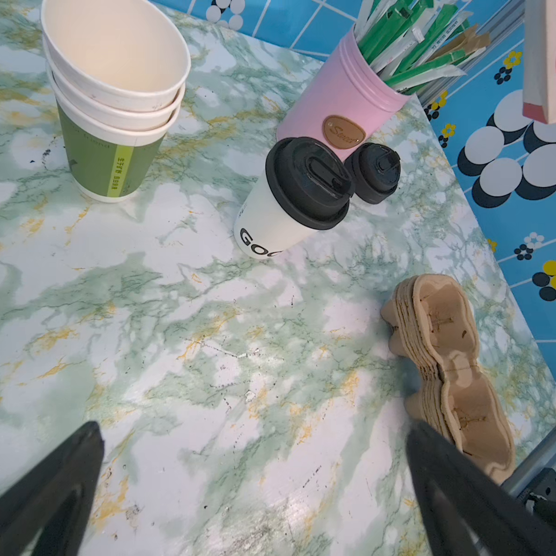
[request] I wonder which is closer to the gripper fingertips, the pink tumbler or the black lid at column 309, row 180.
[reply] the black lid
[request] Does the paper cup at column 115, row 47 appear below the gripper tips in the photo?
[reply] no
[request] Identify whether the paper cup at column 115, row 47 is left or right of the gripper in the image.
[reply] left
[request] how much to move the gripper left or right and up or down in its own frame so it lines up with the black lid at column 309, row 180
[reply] right by 5.3 centimeters; up by 2.5 centimeters
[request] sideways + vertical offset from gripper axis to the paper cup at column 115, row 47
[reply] left by 10.2 centimeters; up by 11.7 centimeters
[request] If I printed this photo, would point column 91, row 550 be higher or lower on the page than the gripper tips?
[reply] lower
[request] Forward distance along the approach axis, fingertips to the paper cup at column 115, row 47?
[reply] about 21.8 centimeters
